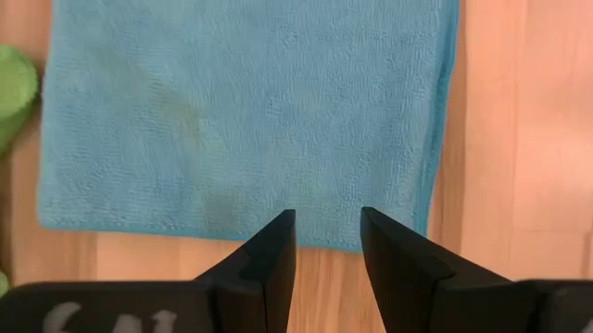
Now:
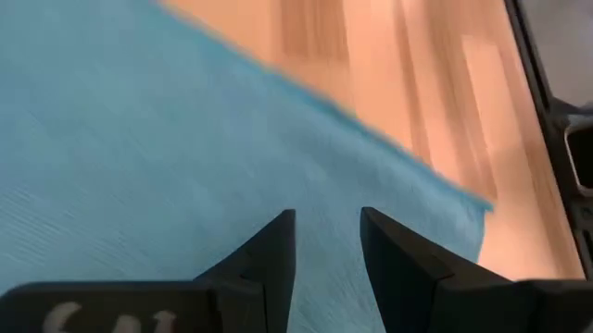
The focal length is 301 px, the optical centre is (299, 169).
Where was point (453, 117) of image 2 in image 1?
out of view
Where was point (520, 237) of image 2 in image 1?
out of view
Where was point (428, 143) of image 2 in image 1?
out of view
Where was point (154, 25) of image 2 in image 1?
out of view
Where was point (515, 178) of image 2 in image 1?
out of view
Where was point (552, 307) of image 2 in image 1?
on the gripper
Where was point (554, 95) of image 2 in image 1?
out of view
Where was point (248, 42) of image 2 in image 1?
out of view
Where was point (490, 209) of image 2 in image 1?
out of view
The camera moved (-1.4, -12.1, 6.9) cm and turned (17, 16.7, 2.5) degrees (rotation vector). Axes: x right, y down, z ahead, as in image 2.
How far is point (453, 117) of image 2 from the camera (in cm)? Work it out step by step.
In image 1: out of view, so can't triangulate
Estimated depth ≈ 20.9 cm
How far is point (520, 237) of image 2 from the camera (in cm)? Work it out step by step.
In image 1: out of view, so can't triangulate
Estimated depth ≈ 19.4 cm
